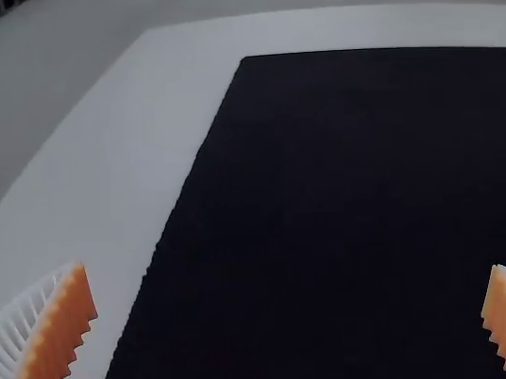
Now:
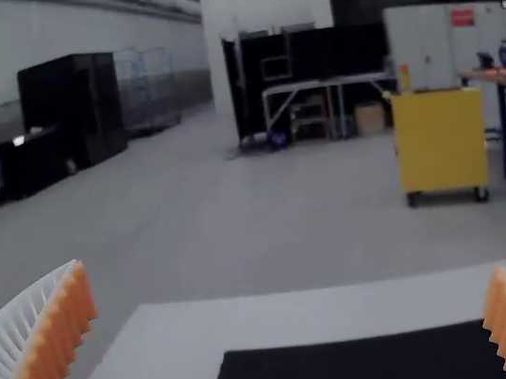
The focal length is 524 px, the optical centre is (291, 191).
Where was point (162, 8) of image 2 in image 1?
out of view
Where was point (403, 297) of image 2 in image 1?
[457, 17]
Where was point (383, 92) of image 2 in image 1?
out of view
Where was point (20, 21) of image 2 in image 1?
out of view
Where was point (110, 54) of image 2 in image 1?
out of view
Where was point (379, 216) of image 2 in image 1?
out of view
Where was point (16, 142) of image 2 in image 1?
out of view
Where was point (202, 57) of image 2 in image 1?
out of view
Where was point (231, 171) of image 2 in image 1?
out of view
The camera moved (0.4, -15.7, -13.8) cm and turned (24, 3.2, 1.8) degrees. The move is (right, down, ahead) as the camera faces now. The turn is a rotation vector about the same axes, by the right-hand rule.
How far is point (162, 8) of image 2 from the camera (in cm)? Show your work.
Match in image 1: out of view, so can't triangulate
Estimated depth ~ 946.5 cm
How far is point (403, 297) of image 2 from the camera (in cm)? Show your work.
Match in image 1: (457, 17)
Lens distortion: too large to triangulate
Estimated depth ~ 97.1 cm
